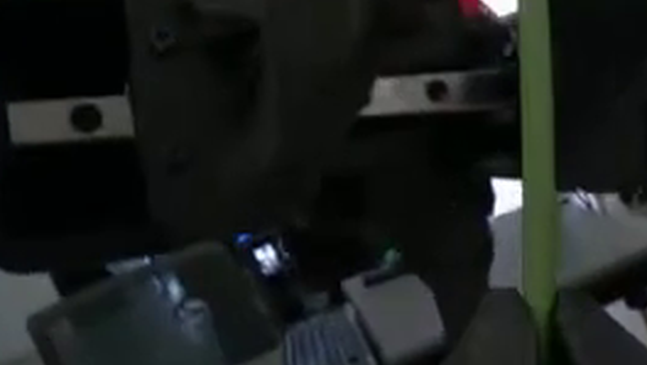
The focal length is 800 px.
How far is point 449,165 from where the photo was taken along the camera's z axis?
211 mm

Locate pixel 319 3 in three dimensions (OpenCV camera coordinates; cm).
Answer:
(0.0, -2.9, 13.0)

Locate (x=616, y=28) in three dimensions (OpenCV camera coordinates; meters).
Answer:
(0.055, -0.029, 0.144)

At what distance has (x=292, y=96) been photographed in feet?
0.461

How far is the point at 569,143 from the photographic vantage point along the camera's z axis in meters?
0.171

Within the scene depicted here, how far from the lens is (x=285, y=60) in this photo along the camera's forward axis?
5.55 inches

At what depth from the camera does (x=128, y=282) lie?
1816 millimetres

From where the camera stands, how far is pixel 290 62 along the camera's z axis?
0.460 feet

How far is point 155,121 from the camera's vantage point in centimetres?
17.3

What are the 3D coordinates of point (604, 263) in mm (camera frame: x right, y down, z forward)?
(383, 111, 1042)

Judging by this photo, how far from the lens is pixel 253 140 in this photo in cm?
16.0

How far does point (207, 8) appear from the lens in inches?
6.41

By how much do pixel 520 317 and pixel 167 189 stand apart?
98 mm

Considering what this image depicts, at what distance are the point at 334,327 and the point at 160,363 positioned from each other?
0.485 meters
